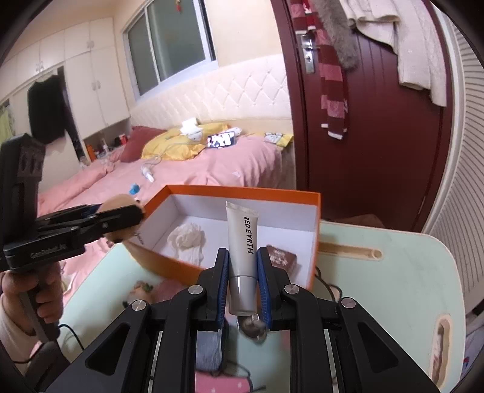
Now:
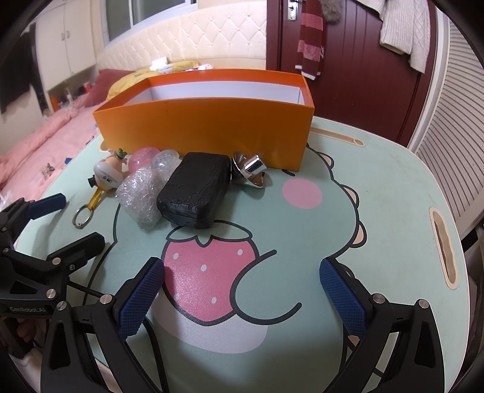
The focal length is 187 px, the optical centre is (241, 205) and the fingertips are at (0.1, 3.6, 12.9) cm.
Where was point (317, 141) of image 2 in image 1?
[332, 264]
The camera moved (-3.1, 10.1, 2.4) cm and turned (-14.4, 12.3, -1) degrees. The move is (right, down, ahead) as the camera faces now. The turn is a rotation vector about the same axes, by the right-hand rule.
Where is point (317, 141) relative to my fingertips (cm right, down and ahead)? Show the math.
In image 1: (332, 264)
Lens distortion: too large to triangulate
Estimated depth ≈ 20.9 cm
Right of the camera ≈ 9.4 cm
Down from the camera ≈ -8.1 cm
Offset = (right, down, depth) − fingertips = (9.4, -8.1, 20.9) − (0.1, 3.6, 12.9) = (9.3, -11.7, 8.0) cm
Is that point where the fingertips would close? no
